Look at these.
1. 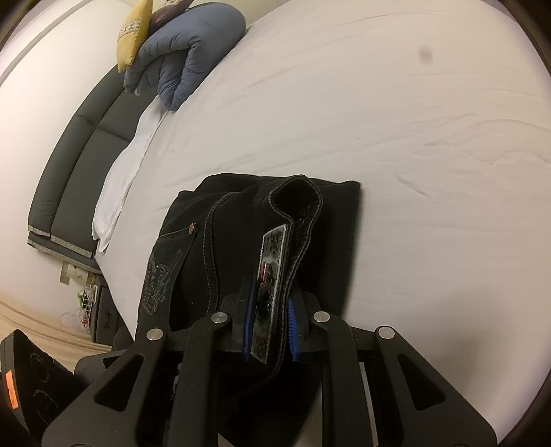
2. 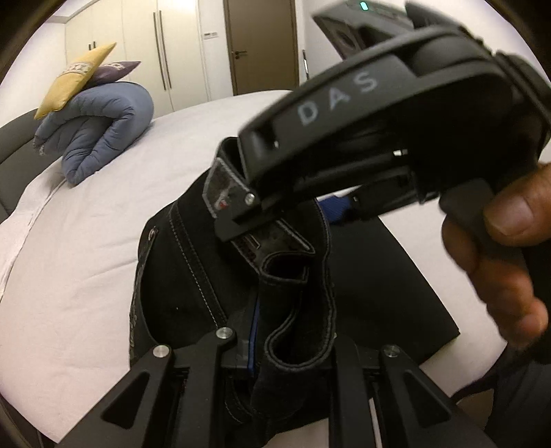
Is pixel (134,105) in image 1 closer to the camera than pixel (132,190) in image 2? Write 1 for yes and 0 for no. 0
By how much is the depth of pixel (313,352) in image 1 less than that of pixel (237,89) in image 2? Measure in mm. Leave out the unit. 2178
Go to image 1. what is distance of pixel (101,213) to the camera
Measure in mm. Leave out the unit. 833
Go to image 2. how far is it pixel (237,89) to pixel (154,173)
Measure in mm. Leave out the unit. 2513
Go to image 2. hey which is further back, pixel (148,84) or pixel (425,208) pixel (148,84)
